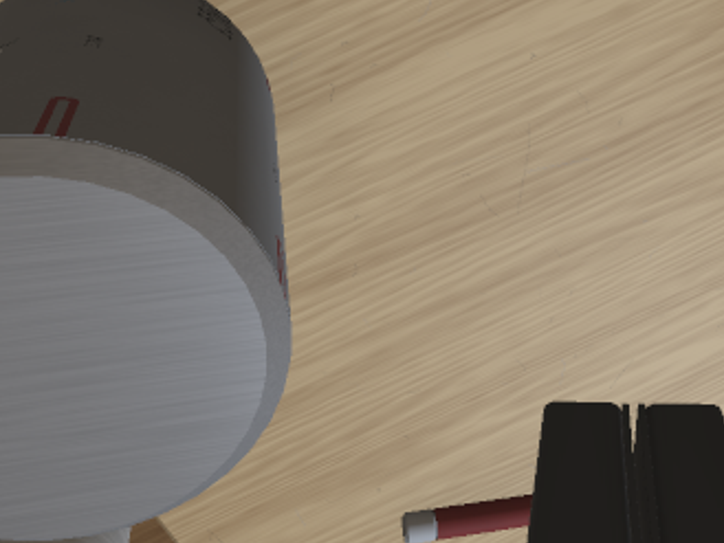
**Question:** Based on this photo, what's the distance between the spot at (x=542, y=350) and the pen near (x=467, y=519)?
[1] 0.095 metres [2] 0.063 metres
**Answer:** 2

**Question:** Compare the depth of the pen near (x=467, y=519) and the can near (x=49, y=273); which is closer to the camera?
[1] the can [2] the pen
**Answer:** 1

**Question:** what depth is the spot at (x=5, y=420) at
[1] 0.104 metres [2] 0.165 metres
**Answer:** 2

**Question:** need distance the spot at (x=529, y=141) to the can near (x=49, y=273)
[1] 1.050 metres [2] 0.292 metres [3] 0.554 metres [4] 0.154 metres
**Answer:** 4

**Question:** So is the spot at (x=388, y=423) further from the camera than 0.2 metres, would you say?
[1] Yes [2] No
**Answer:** 1

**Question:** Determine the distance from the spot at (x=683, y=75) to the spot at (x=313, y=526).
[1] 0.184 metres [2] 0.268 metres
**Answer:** 1

